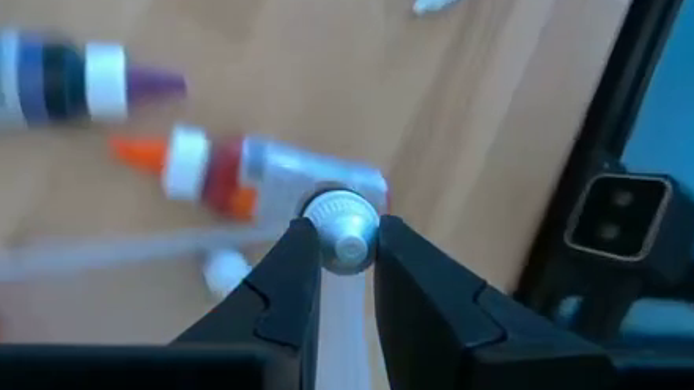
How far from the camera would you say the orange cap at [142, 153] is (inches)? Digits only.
8.2
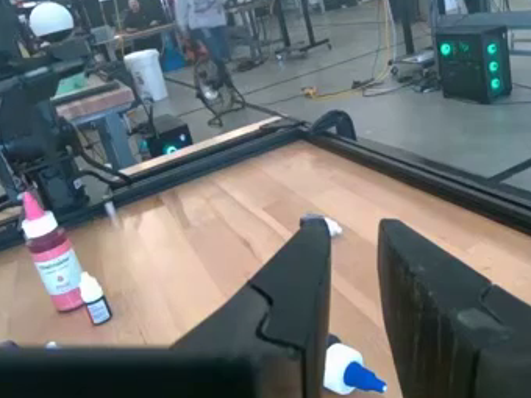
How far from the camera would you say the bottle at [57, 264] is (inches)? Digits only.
18.5
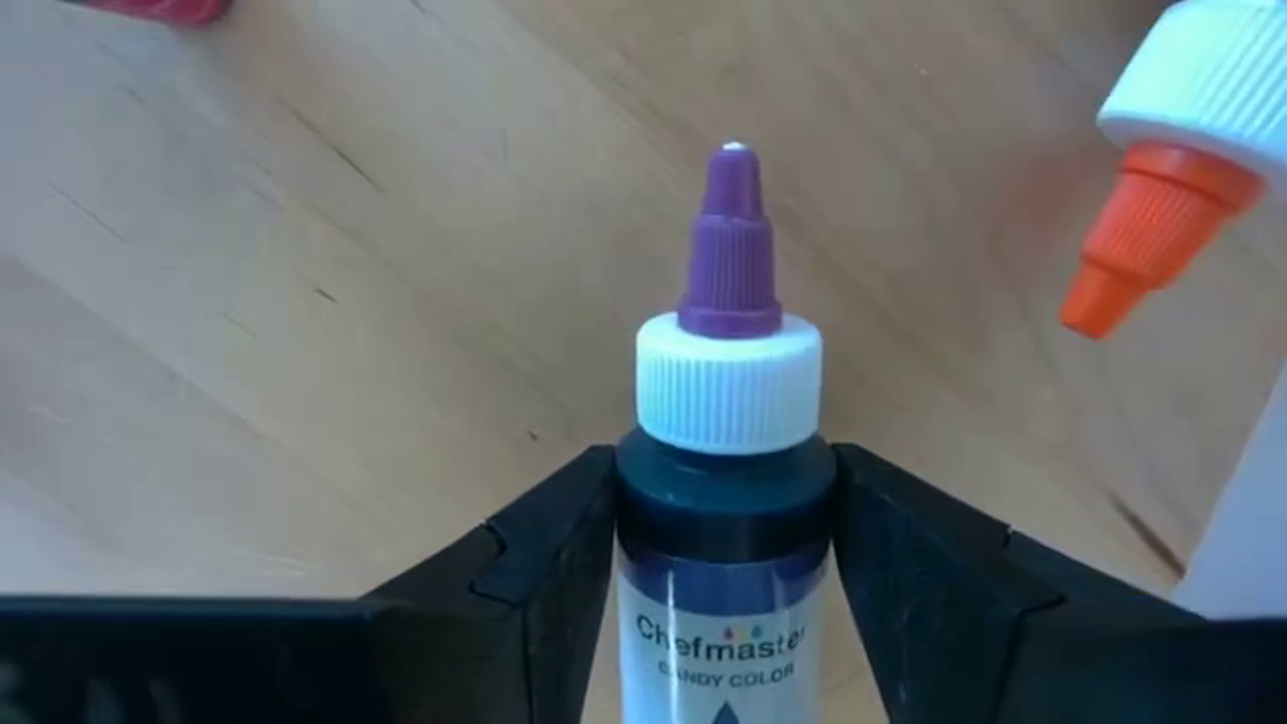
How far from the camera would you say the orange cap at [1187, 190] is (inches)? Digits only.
3.0
